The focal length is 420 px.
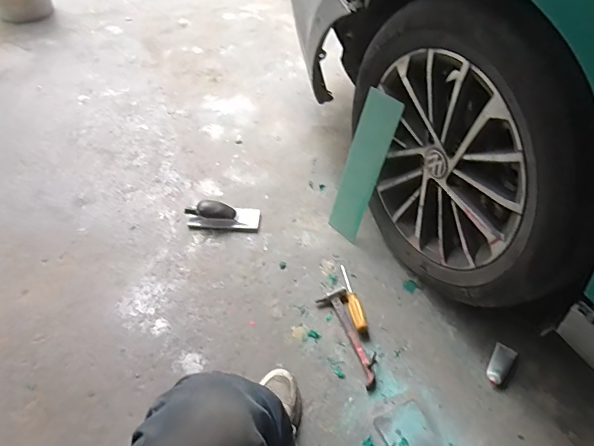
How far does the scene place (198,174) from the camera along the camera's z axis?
1.297m

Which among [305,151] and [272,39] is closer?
[305,151]

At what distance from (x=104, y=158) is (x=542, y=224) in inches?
47.82

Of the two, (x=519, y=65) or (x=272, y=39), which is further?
(x=272, y=39)

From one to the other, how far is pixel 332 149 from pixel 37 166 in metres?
0.921

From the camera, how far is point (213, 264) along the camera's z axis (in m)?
1.079

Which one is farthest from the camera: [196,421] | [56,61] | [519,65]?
[56,61]

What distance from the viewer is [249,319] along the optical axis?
3.201 ft

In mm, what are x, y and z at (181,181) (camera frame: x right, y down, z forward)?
(-351, -127, 1280)

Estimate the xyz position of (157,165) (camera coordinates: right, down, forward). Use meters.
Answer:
(-0.439, -0.181, 1.326)

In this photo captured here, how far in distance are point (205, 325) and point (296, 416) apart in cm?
29.5

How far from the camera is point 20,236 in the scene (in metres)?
1.122

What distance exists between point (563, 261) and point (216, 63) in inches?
59.35

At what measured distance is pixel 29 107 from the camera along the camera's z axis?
1473 millimetres

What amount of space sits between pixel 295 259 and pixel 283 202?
0.687ft

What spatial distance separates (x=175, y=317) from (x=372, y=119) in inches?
25.60

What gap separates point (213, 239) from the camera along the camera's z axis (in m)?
1.130

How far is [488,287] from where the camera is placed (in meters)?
0.809

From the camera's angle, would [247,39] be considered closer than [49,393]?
No

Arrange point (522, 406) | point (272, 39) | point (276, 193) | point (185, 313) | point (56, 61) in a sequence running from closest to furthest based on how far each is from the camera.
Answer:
1. point (522, 406)
2. point (185, 313)
3. point (276, 193)
4. point (56, 61)
5. point (272, 39)

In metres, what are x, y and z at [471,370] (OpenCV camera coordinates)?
(0.376, 0.316, 0.897)

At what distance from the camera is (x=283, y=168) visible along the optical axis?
52.15 inches

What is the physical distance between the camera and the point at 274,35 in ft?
6.284
